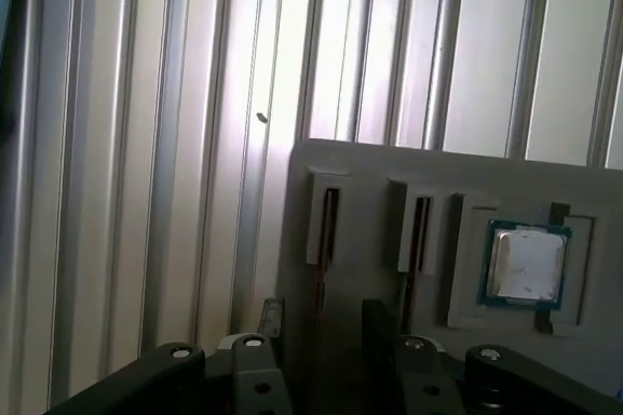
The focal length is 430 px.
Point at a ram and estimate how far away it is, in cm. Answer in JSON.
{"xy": [326, 231], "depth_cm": 17.1}
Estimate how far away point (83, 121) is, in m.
0.186
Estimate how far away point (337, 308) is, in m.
0.189
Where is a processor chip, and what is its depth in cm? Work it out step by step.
Pixel: (528, 264)
Edges: (521, 306), (528, 225)
Span in pixels = √((528 − 521)² + (306 − 225)²) = 81 px
True span ≈ 3.5 cm
Distance from the camera = focal length × true span ÷ span in pixels = 430 × 3.5 ÷ 81 = 18.6 cm
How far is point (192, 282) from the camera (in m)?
0.193
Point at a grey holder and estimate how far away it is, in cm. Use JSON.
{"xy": [379, 164], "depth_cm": 18.4}
